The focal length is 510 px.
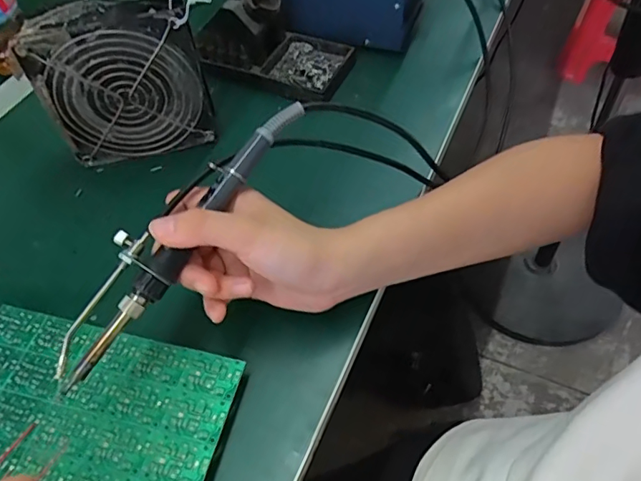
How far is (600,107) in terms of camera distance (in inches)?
33.96

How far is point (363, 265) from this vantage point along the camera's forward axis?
30.4 cm

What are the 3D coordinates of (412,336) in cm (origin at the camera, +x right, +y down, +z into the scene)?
(18.3, 19.2, 101.7)

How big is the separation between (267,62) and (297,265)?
273mm

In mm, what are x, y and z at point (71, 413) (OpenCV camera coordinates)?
(-146, 101, 298)

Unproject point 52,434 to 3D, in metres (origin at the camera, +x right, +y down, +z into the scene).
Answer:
(-0.153, 0.111, 0.292)

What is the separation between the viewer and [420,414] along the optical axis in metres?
1.040

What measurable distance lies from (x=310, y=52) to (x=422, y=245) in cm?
27.7

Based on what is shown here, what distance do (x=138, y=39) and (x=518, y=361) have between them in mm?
1005

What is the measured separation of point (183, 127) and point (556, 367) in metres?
0.981

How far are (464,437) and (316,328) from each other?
202mm

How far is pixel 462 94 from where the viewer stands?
541 millimetres

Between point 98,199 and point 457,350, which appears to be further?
point 457,350

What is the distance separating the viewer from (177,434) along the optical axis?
0.289 meters

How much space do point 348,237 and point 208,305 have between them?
0.304 ft

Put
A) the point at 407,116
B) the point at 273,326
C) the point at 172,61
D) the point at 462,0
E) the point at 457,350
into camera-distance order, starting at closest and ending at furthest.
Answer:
the point at 273,326
the point at 172,61
the point at 462,0
the point at 407,116
the point at 457,350

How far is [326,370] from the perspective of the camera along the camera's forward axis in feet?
1.056

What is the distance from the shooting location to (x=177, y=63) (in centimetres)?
38.1

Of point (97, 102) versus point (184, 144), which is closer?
point (97, 102)

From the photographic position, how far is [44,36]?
1.129 feet

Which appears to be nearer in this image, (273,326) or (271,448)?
(271,448)

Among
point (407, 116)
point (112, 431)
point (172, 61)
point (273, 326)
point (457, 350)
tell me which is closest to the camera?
point (112, 431)

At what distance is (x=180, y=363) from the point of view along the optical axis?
0.314 metres
